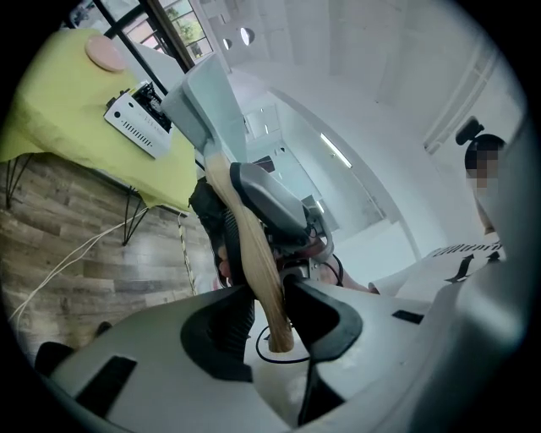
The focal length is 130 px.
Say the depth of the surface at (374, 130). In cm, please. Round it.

About 133 centimetres.

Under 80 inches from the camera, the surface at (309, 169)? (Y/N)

N

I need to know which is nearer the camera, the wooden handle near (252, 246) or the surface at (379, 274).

The wooden handle near (252, 246), it seems.

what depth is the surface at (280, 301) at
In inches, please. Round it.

The depth is 3 inches.

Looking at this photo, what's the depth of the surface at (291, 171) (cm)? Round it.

The depth is 381 centimetres.

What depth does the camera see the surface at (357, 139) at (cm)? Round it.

134 centimetres.

